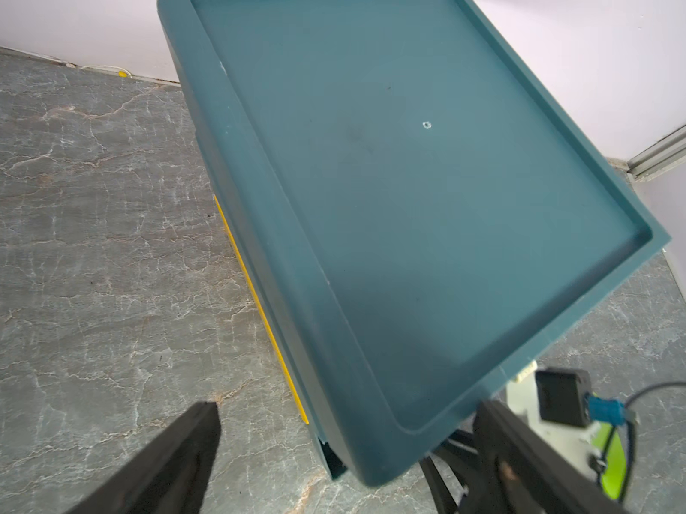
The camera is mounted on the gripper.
Query: Looking at this photo, what's the depth of the spot at pixel (233, 338), in inches? Use a full sentence.
Result: The distance between the lens and the spot at pixel (233, 338) is 11.5 inches.
Query: What's the range from the camera to the spot at pixel (570, 66), in inches? Use a full sentence.
Result: The camera is separated from the spot at pixel (570, 66) by 16.3 inches.
Query: How far away from the viewer does the spot at pixel (363, 371) sit, in inches? Use a full sentence.
Result: From the viewpoint of this photo, the spot at pixel (363, 371) is 3.5 inches away.
Query: Determine the distance from the spot at pixel (145, 329) to the spot at pixel (570, 66). In inches, please. Use a full sentence.
Result: The direct distance between the spot at pixel (145, 329) and the spot at pixel (570, 66) works out to 24.6 inches.
Query: Which of the spot at pixel (548, 301) or the spot at pixel (87, 37) is the shorter distance from the camera? Use a full sentence.
Result: From the camera's viewpoint, the closer of the spot at pixel (548, 301) and the spot at pixel (87, 37) is the spot at pixel (548, 301).
